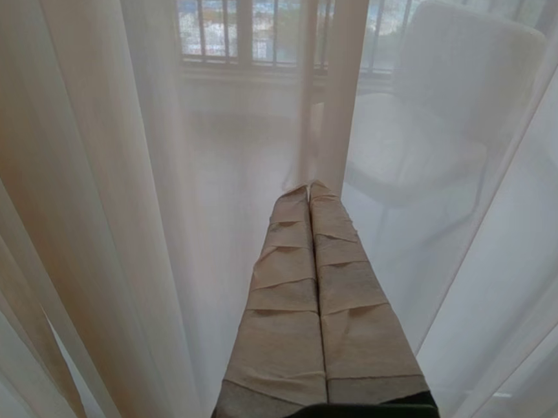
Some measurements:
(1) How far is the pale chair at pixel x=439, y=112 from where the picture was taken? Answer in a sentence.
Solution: From the viewpoint of this photo, the pale chair at pixel x=439, y=112 is 14.6in away.
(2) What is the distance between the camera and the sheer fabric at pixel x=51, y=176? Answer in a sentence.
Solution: Looking through the camera, the sheer fabric at pixel x=51, y=176 is about 15.5in away.
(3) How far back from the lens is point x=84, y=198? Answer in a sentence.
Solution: The distance between the lens and point x=84, y=198 is 16.4in.
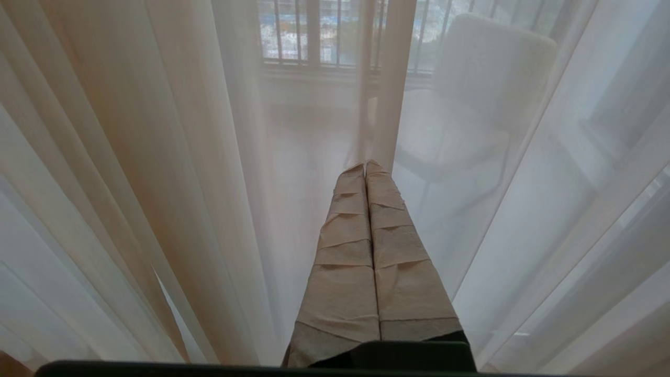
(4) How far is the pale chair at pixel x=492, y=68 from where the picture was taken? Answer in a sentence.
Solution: From the viewpoint of this photo, the pale chair at pixel x=492, y=68 is 13.0in away.
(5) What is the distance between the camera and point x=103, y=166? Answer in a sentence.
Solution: Looking through the camera, point x=103, y=166 is about 15.0in away.
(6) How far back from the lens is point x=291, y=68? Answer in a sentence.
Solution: The distance between the lens and point x=291, y=68 is 13.1in.
